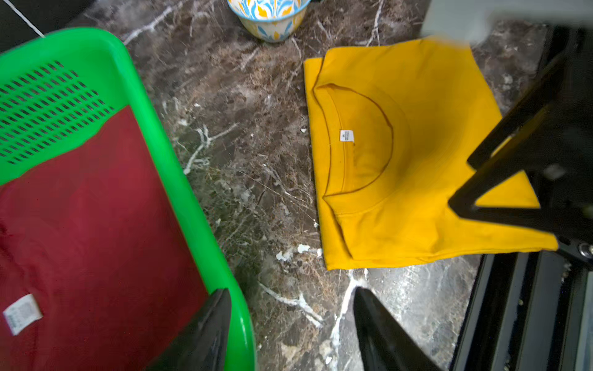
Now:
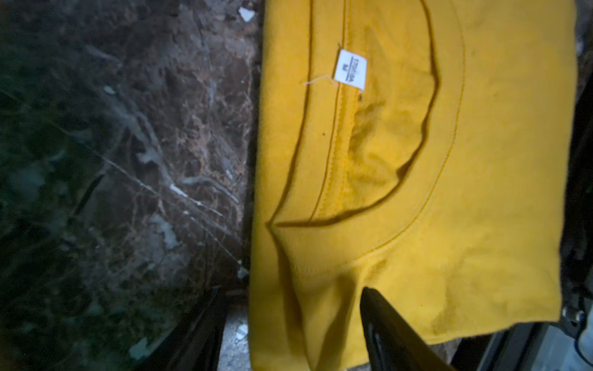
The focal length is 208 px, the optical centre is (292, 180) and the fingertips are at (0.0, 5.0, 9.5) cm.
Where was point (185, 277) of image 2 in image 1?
[293, 226]
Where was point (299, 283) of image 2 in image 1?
[339, 218]
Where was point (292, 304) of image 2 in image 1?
[338, 229]
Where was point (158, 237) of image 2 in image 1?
[282, 211]
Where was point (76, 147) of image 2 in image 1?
[256, 183]
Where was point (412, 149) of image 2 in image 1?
[386, 158]
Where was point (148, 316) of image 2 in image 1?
[281, 241]
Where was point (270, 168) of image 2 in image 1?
[320, 178]
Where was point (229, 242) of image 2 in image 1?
[309, 212]
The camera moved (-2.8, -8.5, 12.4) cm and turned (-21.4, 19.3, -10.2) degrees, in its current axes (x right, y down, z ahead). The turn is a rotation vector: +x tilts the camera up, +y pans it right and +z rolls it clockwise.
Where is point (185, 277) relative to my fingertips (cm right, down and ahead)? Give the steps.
Same point in image 1: (293, 226)
Lens distortion: small
Without the rotation = (293, 226) rotated by (21.4, -19.3, 10.2) degrees = (219, 140)
Parallax in y = 140 − 277 = -137 px
Pixels from centre = 140 − 180 = -40 px
Depth = (focal length × move down − pixels from centre × move ahead) / parallax = (208 × (-8.5) − (-40) × 12.4) / (-137) = (-1768 − (-496)) / (-137) = -1272 / (-137) = 9.3 cm
Right of the camera ≈ -4.7 cm
Down from the camera ≈ 4.1 cm
From the fingertips = (right, down, depth) − fingertips = (-4.7, 4.1, 9.3) − (0.0, 5.0, 9.5) = (-4.7, -0.9, -0.2) cm
Between the fingers? maybe
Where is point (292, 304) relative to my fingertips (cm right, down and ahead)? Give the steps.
Same point in image 1: (338, 229)
Lens distortion: small
Without the rotation = (338, 229) rotated by (21.4, -19.3, 10.2) degrees = (264, 151)
Parallax in y = 151 − 304 = -153 px
Pixels from centre = 151 − 180 = -29 px
Depth = (focal length × move down − pixels from centre × move ahead) / parallax = (208 × (-8.5) − (-29) × 12.4) / (-153) = (-1768 − (-359.6)) / (-153) = -1408.4 / (-153) = 9.2 cm
Right of the camera ≈ 0.0 cm
Down from the camera ≈ 5.1 cm
From the fingertips = (right, down, depth) − fingertips = (0.0, 5.1, 9.2) − (0.0, 5.0, 9.5) = (0.0, 0.1, -0.3) cm
Between the fingers? yes
